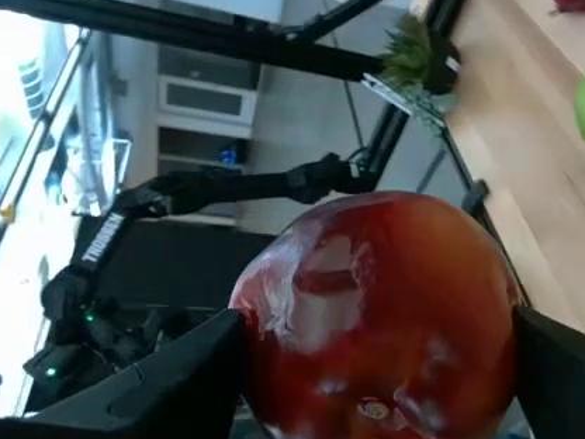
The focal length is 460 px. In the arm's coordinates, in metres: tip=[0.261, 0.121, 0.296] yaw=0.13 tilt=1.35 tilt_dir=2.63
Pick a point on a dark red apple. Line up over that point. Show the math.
Dark red apple: at (377, 336)
Going straight down, the gripper lands: right of the image
Error right in the image ≈ 0.023 m (measured parallel to the ground, though from here the point appears left of the landing spot)
Error up in the image ≈ -0.005 m
Image right, in the arm's axes = (cos(yaw), sin(yaw)) = (cos(0.13), sin(0.13)) = (0.992, 0.130)
Image up, in the arm's axes = (-sin(yaw), cos(yaw)) = (-0.130, 0.992)
Move = error right · image right + error up · image up = 0.023 · (0.992, 0.130) + (-0.005) · (-0.130, 0.992) = (0.023, -0.002) m
New position = tip + move = (0.261, 0.121) + (0.023, -0.002) = (0.284, 0.119) m
Length of the move = √(0.023² + (-0.002)²) = 0.023 m
Lined up before moving (within 0.02 m)? 0.023 ≥ 0.02, so no
